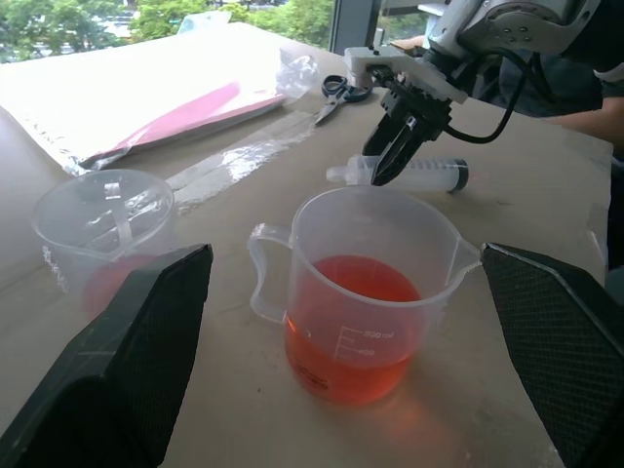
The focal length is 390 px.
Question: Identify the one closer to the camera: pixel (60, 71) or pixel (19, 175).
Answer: pixel (19, 175)

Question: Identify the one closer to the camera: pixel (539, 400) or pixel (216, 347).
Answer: pixel (539, 400)

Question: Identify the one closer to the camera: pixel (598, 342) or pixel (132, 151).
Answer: pixel (598, 342)

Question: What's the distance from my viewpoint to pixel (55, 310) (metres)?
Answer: 0.261

